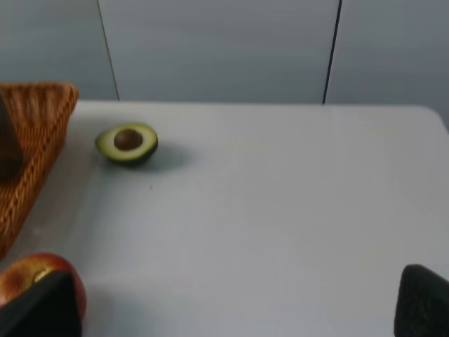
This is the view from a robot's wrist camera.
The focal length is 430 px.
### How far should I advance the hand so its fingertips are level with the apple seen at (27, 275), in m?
0.219m

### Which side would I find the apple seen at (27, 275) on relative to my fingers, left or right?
left

